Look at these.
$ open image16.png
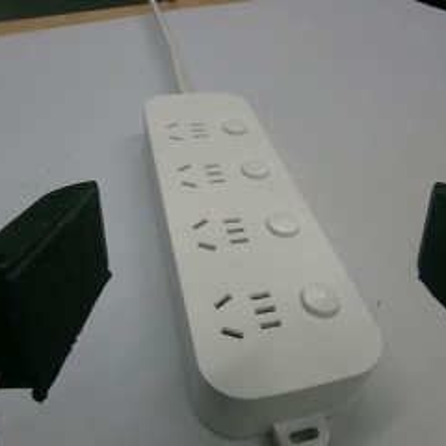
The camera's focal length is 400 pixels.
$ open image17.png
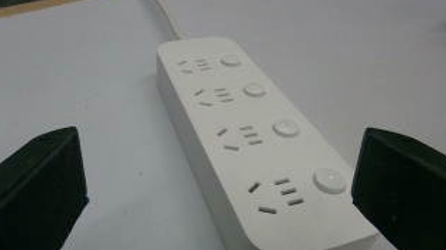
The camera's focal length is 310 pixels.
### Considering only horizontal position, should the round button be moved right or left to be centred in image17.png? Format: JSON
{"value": "left"}

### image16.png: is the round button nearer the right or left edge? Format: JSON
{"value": "right"}

